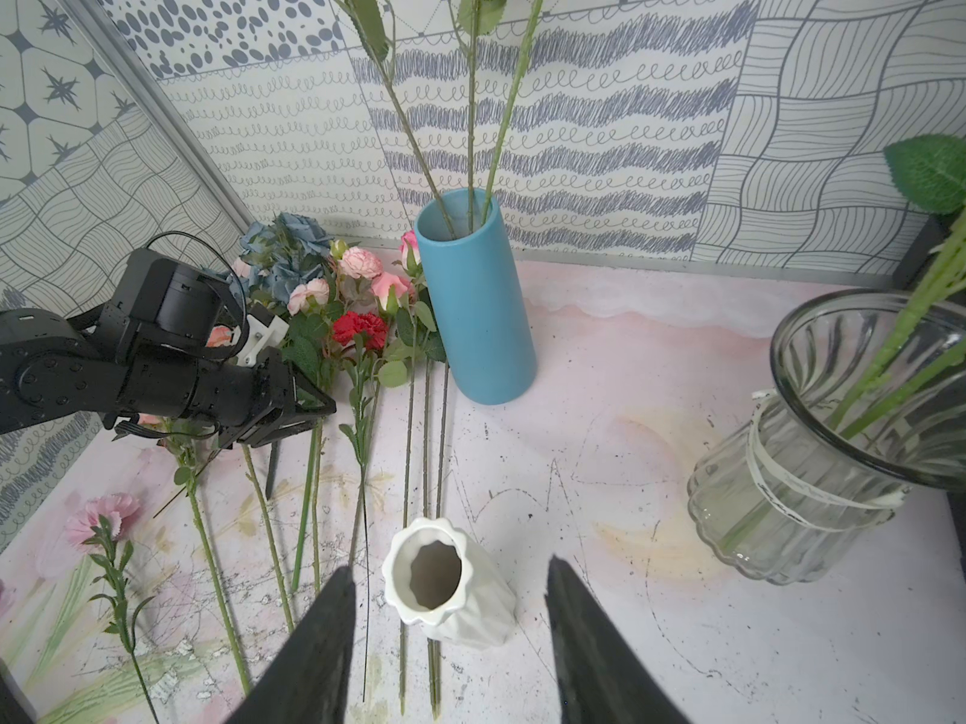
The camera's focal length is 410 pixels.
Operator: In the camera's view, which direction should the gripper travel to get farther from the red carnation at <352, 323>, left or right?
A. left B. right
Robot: B
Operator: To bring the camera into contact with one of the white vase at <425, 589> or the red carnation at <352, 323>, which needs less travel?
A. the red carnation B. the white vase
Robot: B
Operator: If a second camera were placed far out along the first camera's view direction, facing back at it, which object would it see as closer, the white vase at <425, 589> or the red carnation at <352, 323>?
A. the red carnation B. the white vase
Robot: A
